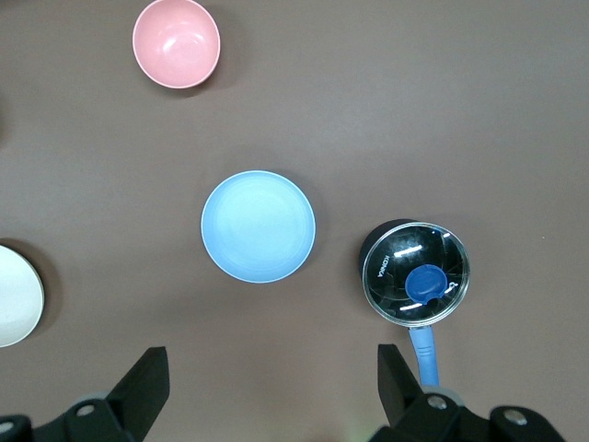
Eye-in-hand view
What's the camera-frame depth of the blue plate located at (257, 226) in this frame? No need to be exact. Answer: Around 640 mm.
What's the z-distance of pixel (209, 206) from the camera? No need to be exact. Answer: About 619 mm.
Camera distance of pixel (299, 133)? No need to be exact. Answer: Maybe 617 mm.
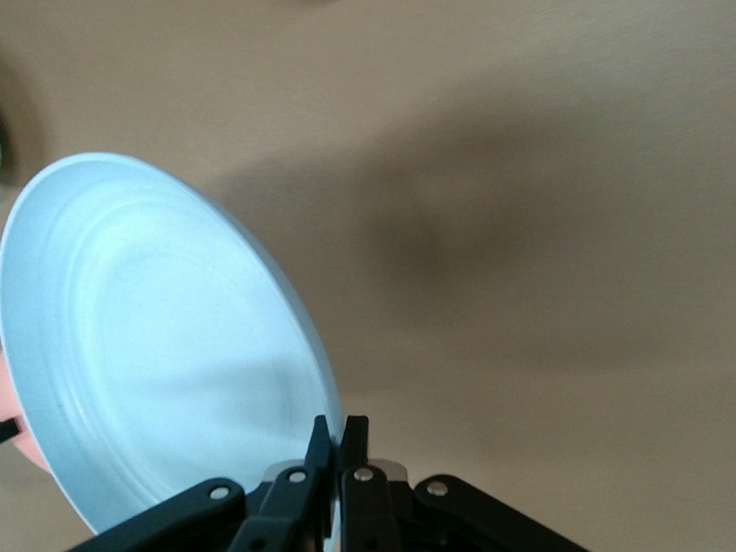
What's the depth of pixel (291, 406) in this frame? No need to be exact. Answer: Around 182 mm.
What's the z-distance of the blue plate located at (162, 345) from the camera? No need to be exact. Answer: About 205 mm.
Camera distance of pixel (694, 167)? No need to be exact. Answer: Maybe 246 mm.
